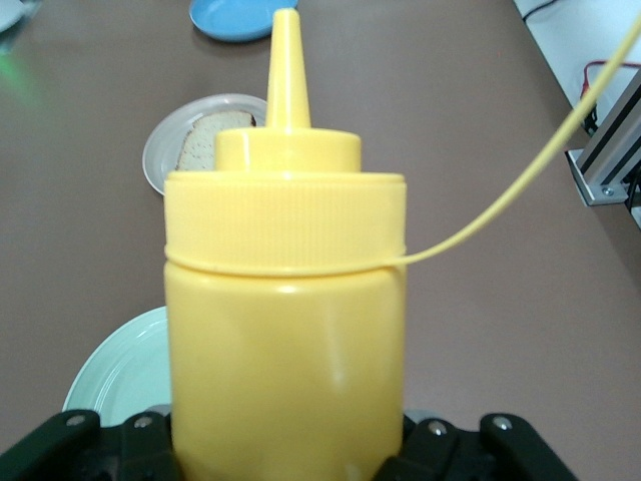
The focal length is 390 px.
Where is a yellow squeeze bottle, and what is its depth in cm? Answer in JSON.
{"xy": [285, 305], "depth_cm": 7.8}
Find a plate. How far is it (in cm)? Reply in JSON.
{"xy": [163, 145], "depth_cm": 53.3}
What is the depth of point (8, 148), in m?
0.58
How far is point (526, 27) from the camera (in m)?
0.63
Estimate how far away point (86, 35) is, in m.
0.73
